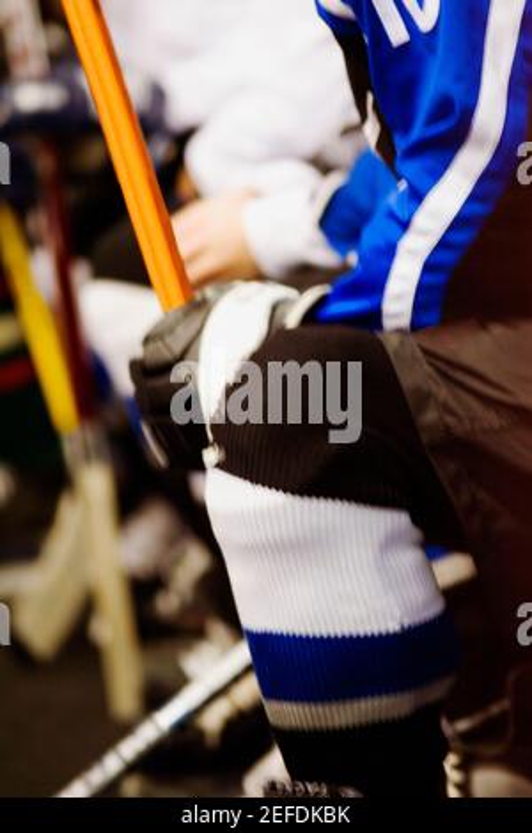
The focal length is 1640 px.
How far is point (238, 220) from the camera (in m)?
1.810
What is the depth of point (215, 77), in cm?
207.5
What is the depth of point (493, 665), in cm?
161.1
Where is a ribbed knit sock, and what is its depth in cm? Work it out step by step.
Pixel: (339, 633)
Edge pixels: (275, 491), (414, 793)
Span in pixels = √((414 - 275)² + (793 - 491)²) = 332 px
True span ≈ 27.3 cm
Distance from the camera = focal length · true span / span in pixels = 1640 · 27.3 / 332 = 134.9 cm
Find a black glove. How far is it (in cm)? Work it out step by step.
Pixel: (199, 346)
Edge pixels: (146, 433), (268, 284)
Span in pixels = √((268 - 146)² + (433 - 284)²) = 193 px
True span ≈ 17.1 cm
Distance from the camera = focal length · true span / span in pixels = 1640 · 17.1 / 193 = 145.3 cm
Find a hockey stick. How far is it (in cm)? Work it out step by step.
Pixel: (160, 725)
Edge pixels: (57, 796), (249, 653)
Span in pixels = √((249 - 57)² + (796 - 653)²) = 239 px
True span ≈ 24.5 cm
Distance from the camera = focal length · true span / span in pixels = 1640 · 24.5 / 239 = 168.1 cm
